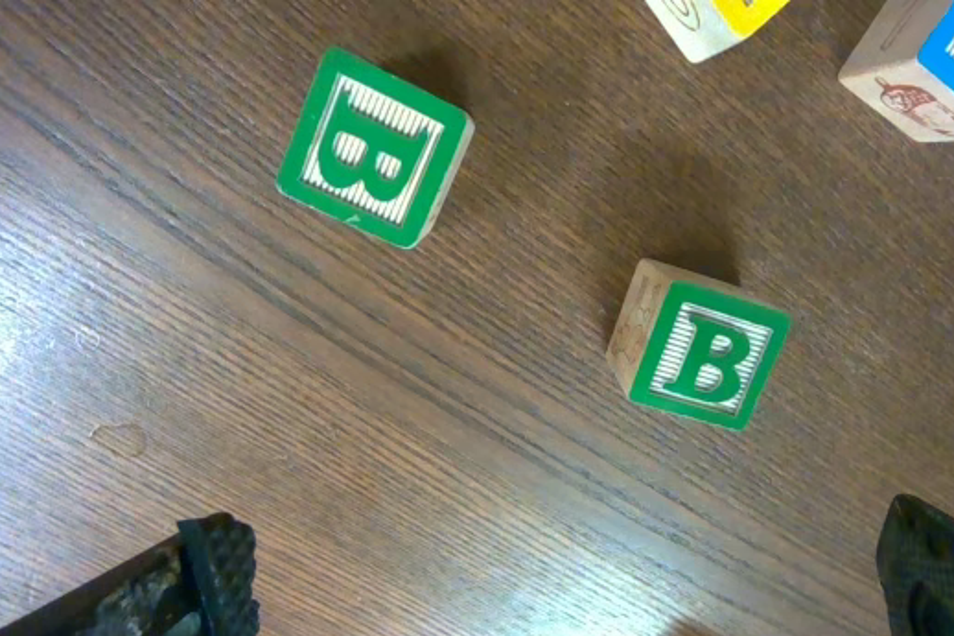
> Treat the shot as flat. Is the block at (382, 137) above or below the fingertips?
Above.
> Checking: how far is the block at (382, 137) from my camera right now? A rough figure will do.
12 cm.
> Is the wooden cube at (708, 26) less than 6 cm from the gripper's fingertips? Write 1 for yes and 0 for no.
0
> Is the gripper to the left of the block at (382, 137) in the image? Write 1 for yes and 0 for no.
0
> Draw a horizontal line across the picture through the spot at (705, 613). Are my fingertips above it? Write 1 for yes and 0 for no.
1.
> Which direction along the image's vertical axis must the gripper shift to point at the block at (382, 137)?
Up.
